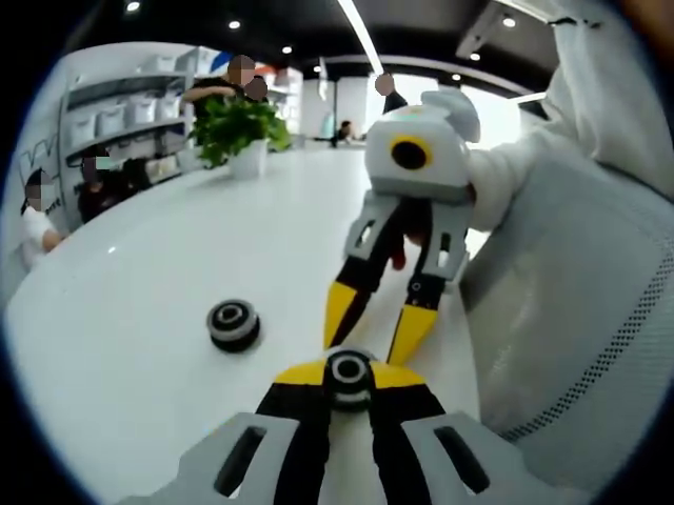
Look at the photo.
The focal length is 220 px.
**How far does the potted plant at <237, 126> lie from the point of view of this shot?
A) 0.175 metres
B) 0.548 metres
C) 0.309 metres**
B

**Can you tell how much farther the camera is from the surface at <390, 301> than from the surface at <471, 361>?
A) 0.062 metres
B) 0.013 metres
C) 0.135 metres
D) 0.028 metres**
A

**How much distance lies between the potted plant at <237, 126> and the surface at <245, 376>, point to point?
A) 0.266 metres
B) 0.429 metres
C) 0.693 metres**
C

